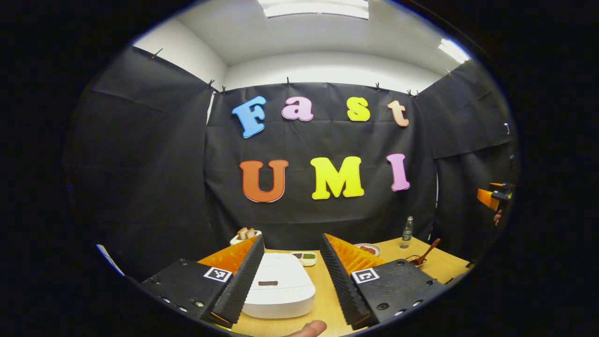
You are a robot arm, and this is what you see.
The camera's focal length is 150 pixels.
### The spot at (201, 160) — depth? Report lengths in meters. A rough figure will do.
0.84

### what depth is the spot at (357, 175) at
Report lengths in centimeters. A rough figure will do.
93

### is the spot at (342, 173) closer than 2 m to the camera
yep

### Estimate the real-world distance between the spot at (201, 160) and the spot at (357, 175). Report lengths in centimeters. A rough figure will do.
104

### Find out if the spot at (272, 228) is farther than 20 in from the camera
yep

